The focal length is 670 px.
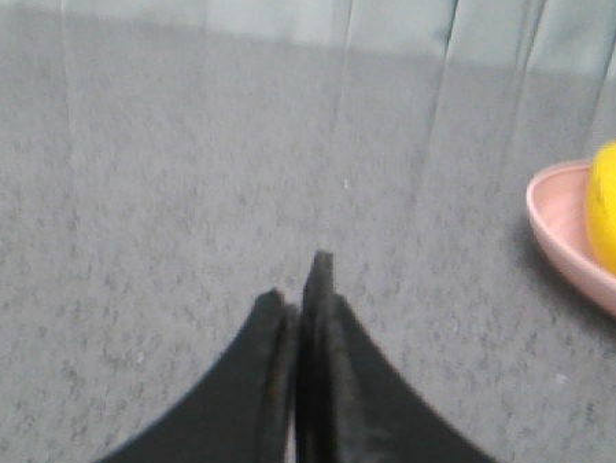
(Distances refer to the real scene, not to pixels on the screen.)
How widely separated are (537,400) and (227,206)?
18.4 cm

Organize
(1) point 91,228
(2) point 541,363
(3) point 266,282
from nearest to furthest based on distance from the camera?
(2) point 541,363 < (3) point 266,282 < (1) point 91,228

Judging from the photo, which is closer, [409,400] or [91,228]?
[409,400]

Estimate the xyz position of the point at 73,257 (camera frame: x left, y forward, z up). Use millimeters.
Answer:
(103, 297, -11)

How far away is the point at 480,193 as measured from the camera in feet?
1.37

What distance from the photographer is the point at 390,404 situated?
0.08 meters

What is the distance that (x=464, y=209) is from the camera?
39.3cm

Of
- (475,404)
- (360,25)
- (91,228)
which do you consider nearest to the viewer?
(475,404)

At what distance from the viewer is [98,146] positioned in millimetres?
413

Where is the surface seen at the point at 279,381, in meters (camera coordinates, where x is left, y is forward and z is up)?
(0.004, 0.098, -0.021)

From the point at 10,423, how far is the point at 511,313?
0.658 feet

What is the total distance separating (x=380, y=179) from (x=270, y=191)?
76mm

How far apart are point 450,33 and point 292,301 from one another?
0.55 meters

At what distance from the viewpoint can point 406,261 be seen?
328mm

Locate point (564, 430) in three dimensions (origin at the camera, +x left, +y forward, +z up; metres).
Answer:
(-0.088, 0.236, -0.068)

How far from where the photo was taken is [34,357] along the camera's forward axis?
0.778 feet

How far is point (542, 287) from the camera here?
1.056ft

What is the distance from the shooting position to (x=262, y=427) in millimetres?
77

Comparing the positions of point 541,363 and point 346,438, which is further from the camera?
point 541,363

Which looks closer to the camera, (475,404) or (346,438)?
(346,438)

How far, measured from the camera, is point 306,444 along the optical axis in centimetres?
10.5

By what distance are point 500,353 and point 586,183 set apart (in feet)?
0.49
